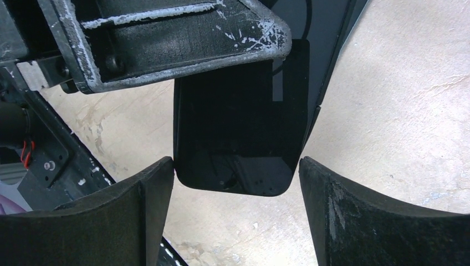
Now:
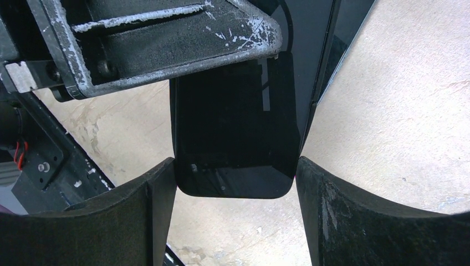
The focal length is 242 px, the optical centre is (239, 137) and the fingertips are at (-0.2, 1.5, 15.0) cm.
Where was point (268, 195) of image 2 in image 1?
[265, 192]
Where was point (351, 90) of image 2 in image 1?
[341, 93]
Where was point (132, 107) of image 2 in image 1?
[135, 108]
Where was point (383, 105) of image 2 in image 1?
[371, 107]
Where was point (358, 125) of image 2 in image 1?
[349, 125]
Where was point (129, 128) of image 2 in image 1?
[132, 128]
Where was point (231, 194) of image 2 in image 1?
[230, 190]
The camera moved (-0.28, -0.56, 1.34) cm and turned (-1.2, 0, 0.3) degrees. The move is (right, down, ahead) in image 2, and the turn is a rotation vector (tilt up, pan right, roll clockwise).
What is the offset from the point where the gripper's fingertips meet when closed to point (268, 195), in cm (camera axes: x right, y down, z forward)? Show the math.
Same point in image 1: (265, 192)
Lens distortion: small
Corrected for the turn = (265, 192) rotated by (1.2, 0, -0.3) degrees = (265, 187)
Parallax in y = 187 - 195 = -8 px, too small to triangulate
Depth by eye ≈ 14.4 cm
Right of the camera = (x - centre x) × depth / focal length = (268 - 239) × 14.4 / 242 = 1.7 cm
Down from the camera = (y - centre y) × depth / focal length = (195 - 137) × 14.4 / 242 = 3.5 cm
Offset = (right, down, depth) - fingertips = (1.7, 3.5, 14.4) - (-0.2, 1.5, 15.0) = (1.9, 2.0, -0.6) cm
Between the fingers? yes
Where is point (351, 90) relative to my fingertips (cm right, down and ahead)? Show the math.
Same point in image 1: (341, 93)
Lens distortion: small
Corrected for the turn = (341, 93) rotated by (1.2, 0, -0.3) degrees = (341, 87)
Parallax in x = 341 - 351 = -10 px
Pixels from centre = 341 - 239 = 102 px
Depth = (focal length × move right - pixels from centre × move ahead) / parallax = (242 × (-0.28) - 102 × 1.34) / (-10) = (-67.76 - 136.68) / (-10) = -204.44 / (-10) = 20.4 cm
Right of the camera = (x - centre x) × depth / focal length = (351 - 239) × 20.4 / 242 = 9.4 cm
Down from the camera = (y - centre y) × depth / focal length = (90 - 137) × 20.4 / 242 = -4.0 cm
Offset = (right, down, depth) - fingertips = (9.4, -4.0, 20.4) - (-0.2, 1.5, 15.0) = (9.6, -5.5, 5.4) cm
Between the fingers? no
